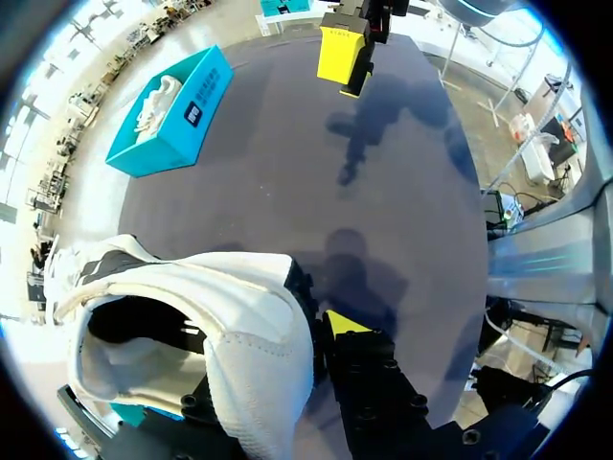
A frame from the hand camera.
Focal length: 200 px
<question>For this image, determine the depth of the spot at pixel <243, 76>.</question>
<answer>18.3in.</answer>
<question>between the spot at pixel <283, 67> and the spot at pixel <359, 298> which is further from camera</question>
<answer>The spot at pixel <283, 67>.</answer>
<question>Distance of the spot at pixel <293, 89> from the lens?</question>
<answer>16.4in.</answer>
<question>does the spot at pixel <455, 302> sit closer to the lens than the spot at pixel <433, 99> does</question>
<answer>Yep.</answer>
<question>How much distance separates the camera from the spot at pixel <420, 100>?</question>
<answer>14.1in.</answer>
